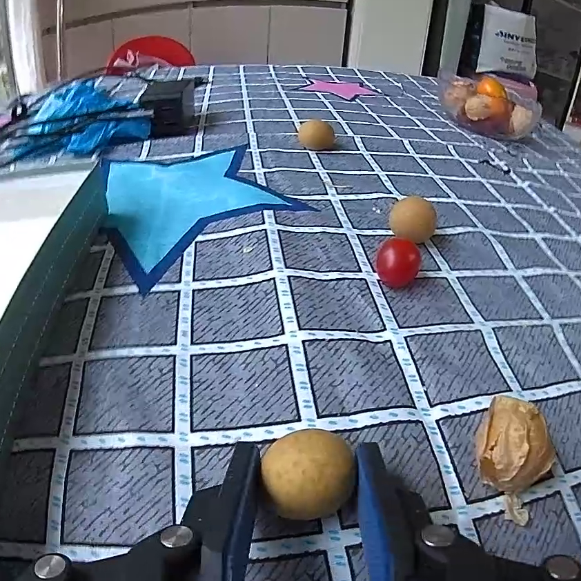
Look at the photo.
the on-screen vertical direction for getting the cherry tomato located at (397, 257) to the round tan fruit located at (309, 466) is down
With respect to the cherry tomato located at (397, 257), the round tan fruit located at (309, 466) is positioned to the left in the frame.
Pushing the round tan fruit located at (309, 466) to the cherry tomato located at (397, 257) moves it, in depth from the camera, farther
